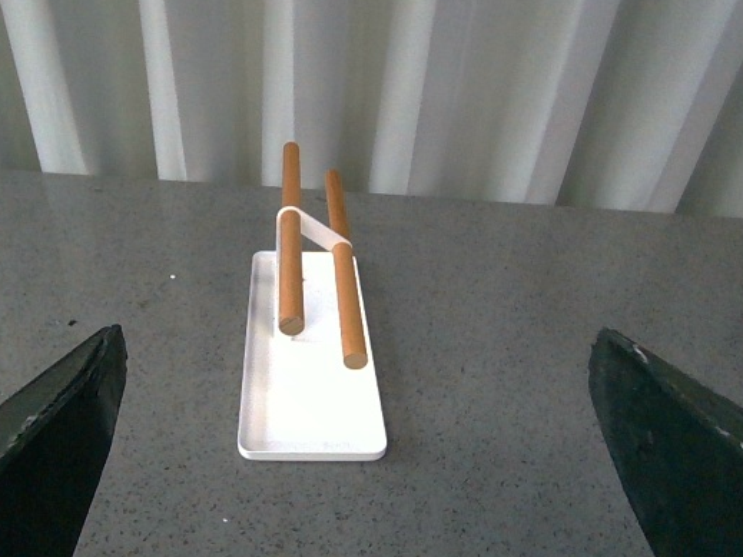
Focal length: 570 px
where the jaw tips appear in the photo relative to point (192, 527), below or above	above
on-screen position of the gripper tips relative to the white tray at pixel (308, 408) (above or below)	above
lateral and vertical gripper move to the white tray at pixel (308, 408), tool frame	left: 0.1 inches, then down: 10.5 inches
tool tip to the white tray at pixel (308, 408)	14.0 inches
